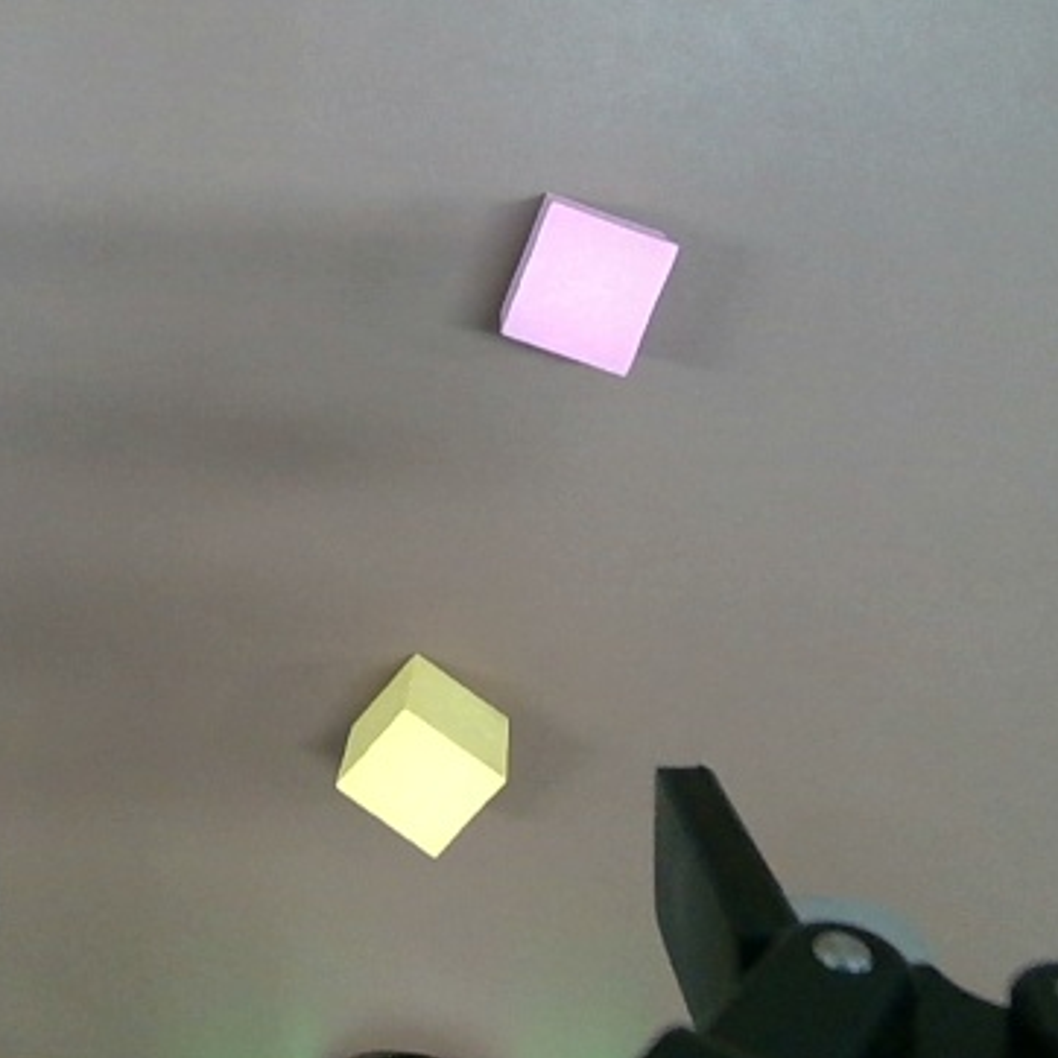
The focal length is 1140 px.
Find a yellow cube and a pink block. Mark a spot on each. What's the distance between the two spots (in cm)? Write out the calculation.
Yellow cube: at (428, 755), depth ≈ 55.6 cm
Pink block: at (588, 284), depth ≈ 49.1 cm
Offset in the image plane ≈ 23.6 cm
Depth offset = 55.6 − 49.1 = 6.5 cm
Straight-line distance = √(offset in the image plane² + depth offset²) = √(23.6² + 6.5²) = 24.5 cm
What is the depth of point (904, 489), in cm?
55.8
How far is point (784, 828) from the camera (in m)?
0.608
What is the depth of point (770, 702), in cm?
59.2
